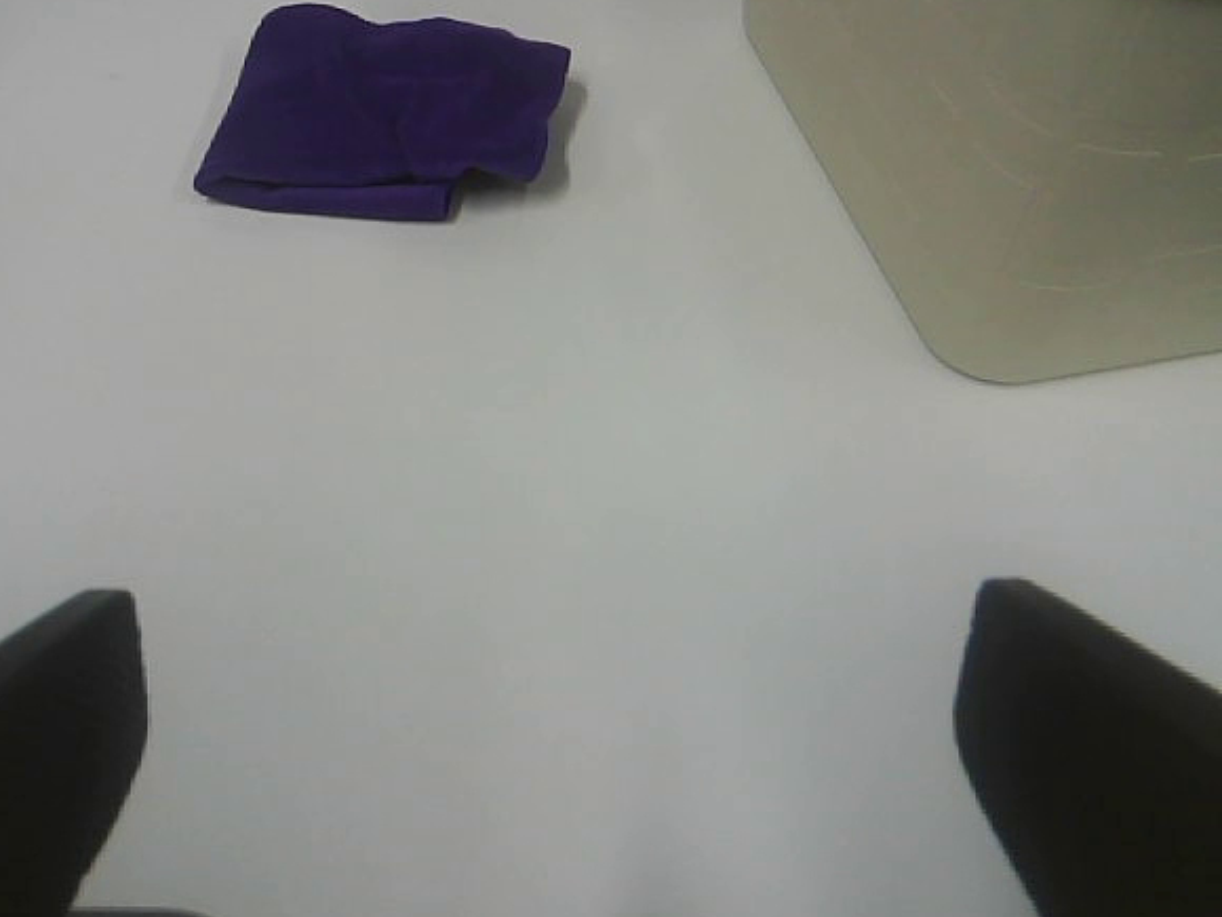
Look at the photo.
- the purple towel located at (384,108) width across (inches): 6.6
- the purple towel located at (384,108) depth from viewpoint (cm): 54.3
